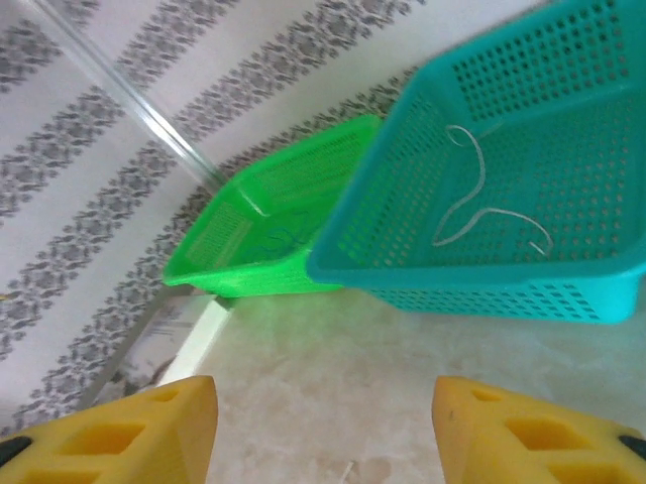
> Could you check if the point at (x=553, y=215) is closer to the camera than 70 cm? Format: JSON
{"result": true}
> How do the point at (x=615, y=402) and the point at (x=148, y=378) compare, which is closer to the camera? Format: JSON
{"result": "point at (x=615, y=402)"}
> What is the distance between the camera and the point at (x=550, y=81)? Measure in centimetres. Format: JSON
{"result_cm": 44.0}
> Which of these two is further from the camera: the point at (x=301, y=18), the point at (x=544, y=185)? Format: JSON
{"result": "point at (x=301, y=18)"}
